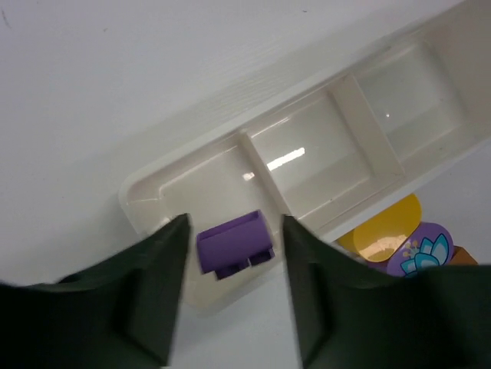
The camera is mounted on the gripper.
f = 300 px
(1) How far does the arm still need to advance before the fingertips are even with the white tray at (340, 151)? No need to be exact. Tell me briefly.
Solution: Around 99 mm forward.
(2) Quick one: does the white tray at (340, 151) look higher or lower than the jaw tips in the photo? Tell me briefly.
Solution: In the photo, the white tray at (340, 151) appears higher than the jaw tips.
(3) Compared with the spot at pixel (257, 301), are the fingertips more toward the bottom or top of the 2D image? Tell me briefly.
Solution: The fingertips are nearer the top of the 2D image than the spot at pixel (257, 301).
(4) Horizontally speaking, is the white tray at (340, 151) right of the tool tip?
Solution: Yes
